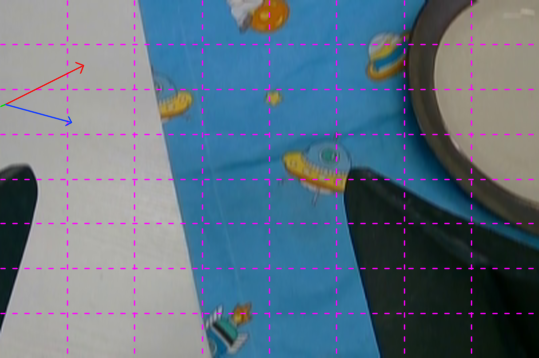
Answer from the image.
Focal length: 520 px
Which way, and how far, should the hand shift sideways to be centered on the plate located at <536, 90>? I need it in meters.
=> 0.255 m to the right
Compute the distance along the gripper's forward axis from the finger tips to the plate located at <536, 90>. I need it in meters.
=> around 0.187 m
